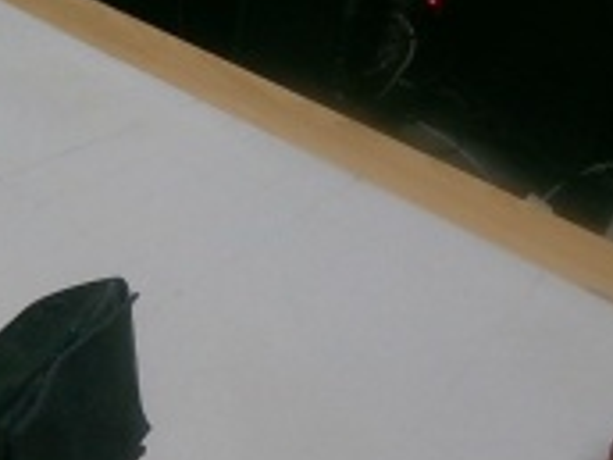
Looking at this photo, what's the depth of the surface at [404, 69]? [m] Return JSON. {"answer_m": 1.973}
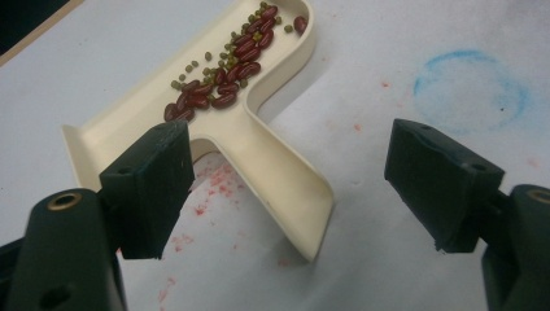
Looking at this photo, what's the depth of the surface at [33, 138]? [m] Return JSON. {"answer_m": 0.238}
